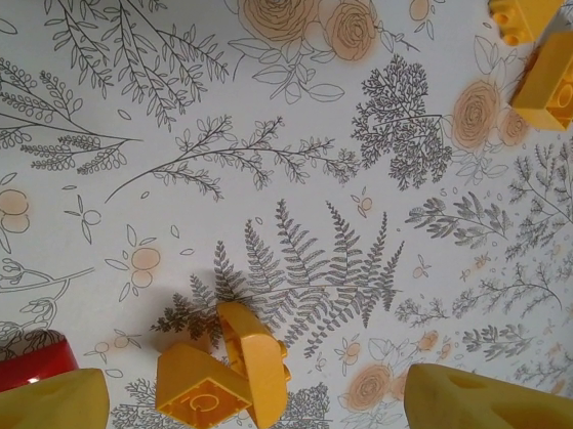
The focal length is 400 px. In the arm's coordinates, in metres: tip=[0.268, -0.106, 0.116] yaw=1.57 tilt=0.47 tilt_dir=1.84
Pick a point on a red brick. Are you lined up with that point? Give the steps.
Red brick: pixel (7, 365)
Where the gripper would land: (153, 248)
Offset right in the picture ≈ -0.067 m
Offset up in the picture ≈ -0.040 m
Picture right, in the arm's axes = (cos(yaw), sin(yaw)) = (cos(1.57), sin(1.57)) = (0.001, 1.000)
Picture up, in the arm's axes = (-sin(yaw), cos(yaw)) = (-1.000, 0.001)
Move = offset right · picture right + offset up · picture up = -0.067 · (0.001, 1.000) + (-0.040) · (-1.000, 0.001) = (0.040, -0.067) m
Goal = tip + move = (0.268, -0.106) + (0.040, -0.067) = (0.308, -0.173) m
Distance to move = √(0.040² + (-0.067)²) = 0.078 m
Lined up (within 0.02 m)? 0.078 ≥ 0.02, so no
